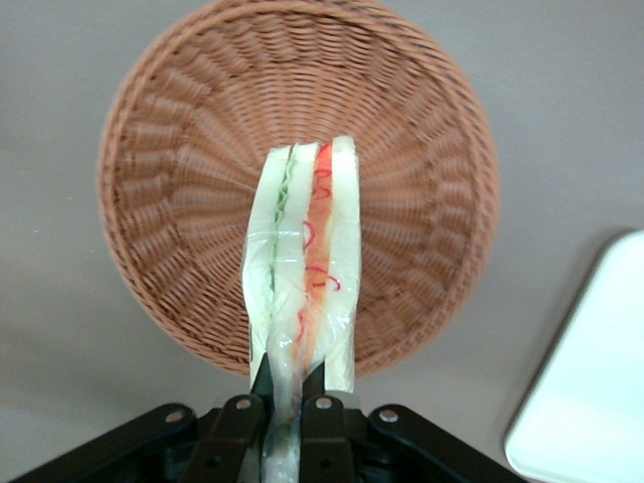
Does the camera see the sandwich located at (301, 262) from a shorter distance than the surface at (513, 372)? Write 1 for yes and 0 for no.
1

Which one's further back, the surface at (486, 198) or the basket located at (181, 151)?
basket located at (181, 151)

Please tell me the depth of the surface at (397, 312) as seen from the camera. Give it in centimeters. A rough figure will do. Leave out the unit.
33

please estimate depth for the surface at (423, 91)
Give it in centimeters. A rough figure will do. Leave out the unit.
27

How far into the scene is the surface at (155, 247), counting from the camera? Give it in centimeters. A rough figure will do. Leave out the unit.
32

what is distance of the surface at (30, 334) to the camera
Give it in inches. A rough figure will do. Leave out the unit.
15

